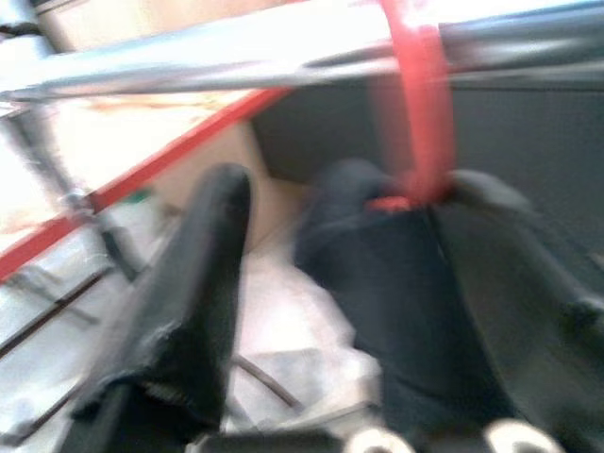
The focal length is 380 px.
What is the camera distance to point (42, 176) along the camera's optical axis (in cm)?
26.8

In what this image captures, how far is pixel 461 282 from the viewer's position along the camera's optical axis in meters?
0.084

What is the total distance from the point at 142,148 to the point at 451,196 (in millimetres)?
362

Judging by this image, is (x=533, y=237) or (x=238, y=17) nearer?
(x=533, y=237)

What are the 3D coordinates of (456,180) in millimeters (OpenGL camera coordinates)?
(35, 10, -86)

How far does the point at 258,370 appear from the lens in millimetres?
938

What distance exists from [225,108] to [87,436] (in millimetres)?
399

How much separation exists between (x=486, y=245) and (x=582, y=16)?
57mm

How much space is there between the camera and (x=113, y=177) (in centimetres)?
34.5

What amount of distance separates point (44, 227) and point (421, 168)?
32.7cm

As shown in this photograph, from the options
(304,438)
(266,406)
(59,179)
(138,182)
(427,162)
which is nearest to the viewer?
(304,438)

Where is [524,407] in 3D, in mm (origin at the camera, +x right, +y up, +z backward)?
(41, -34, -70)

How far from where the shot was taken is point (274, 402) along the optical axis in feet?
2.854

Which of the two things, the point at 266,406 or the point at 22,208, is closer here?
the point at 22,208

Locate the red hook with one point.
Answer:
[414,114]

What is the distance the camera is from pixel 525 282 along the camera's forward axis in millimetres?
64

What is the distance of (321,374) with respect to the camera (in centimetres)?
89.2

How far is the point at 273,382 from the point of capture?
90.6 centimetres
